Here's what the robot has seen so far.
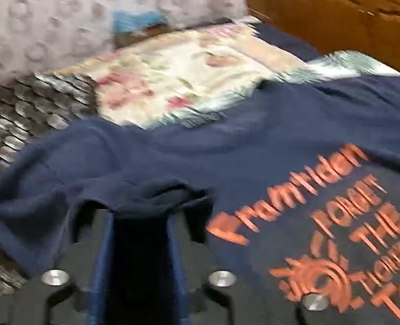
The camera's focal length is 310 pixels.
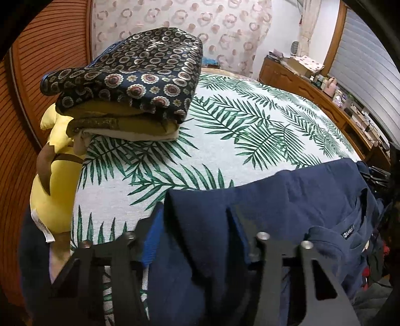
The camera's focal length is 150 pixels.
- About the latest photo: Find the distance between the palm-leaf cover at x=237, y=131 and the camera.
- 20.4 cm.
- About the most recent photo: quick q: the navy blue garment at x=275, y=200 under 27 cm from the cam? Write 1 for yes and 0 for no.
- 1
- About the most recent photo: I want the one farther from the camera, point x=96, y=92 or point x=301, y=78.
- Point x=301, y=78.
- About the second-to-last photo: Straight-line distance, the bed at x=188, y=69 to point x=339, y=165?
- 89.3 cm.
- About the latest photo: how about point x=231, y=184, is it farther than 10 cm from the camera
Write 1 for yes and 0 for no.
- 1
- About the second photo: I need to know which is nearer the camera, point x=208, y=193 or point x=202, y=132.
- Point x=208, y=193.
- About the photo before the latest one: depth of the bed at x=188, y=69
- 111.6 cm.
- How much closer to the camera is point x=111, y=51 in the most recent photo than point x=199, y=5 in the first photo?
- 177.9 cm.
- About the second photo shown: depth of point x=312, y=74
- 115.7 cm.
